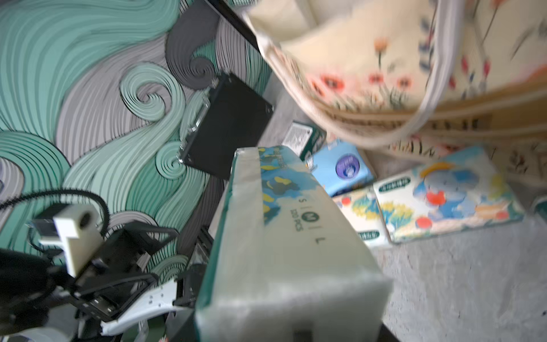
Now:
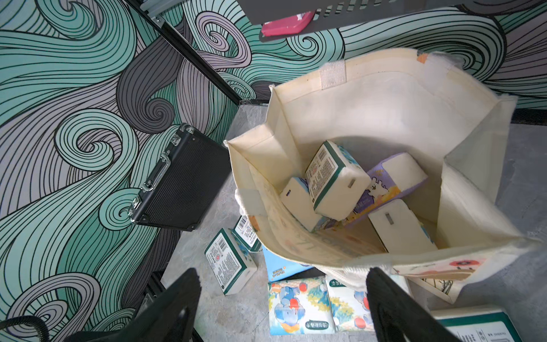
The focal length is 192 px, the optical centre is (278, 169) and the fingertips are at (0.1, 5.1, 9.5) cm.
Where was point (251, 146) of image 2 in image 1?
[274, 17]
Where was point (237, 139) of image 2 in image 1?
[259, 11]
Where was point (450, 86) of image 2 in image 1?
out of view
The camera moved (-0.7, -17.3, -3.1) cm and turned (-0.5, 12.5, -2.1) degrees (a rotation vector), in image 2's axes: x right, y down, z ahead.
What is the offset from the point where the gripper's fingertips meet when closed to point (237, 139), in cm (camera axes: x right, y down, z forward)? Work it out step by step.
In image 1: (259, 11)
Lens distortion: small
With the camera's turn undone = (259, 11) rotated by (0.5, -12.5, 2.1) degrees = (221, 0)
Disparity in y = 0 - 139 = -139 px
Pixels from centre = 0 - 169 = -169 px
Depth = (focal length * move down - pixels from centre * move ahead) / disparity = (192 * (-17.3) - (-169) * (-3.1)) / (-139) = (-3321.6 - 523.9) / (-139) = -3845.5 / (-139) = 27.7 cm
Right of the camera ~ -5.9 cm
Down from the camera ~ -4.0 cm
From the fingertips = (right, down, depth) - fingertips = (-5.9, -4.0, 27.7) - (0.1, 5.1, 9.5) = (-6.0, -9.1, 18.2) cm
Would closing now pinch that exact spot? no
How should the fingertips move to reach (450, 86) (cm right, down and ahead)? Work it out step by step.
In image 1: out of view, so can't triangulate
Estimated depth ~ 21.0 cm
Right of the camera ~ 18.8 cm
Down from the camera ~ -8.5 cm
From the fingertips = (right, down, depth) - fingertips = (18.8, -8.5, 21.0) - (0.1, 5.1, 9.5) = (18.7, -13.6, 11.5) cm
Would closing now pinch that exact spot? no
